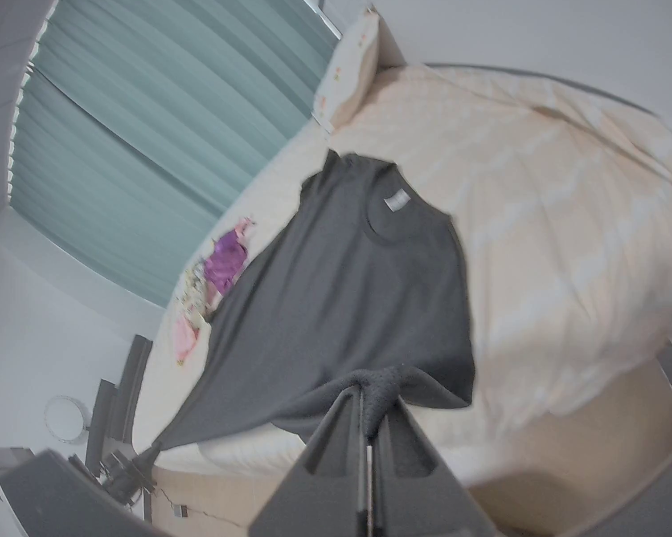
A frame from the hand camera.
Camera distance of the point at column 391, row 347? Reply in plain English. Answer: 20.1 centimeters or so.
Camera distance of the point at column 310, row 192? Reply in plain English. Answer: 51.0 centimeters or so.
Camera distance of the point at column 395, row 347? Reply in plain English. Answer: 19.7 centimeters or so.
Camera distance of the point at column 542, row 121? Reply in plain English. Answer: 18.7 centimeters or so.
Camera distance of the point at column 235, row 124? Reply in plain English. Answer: 140.7 centimeters or so.
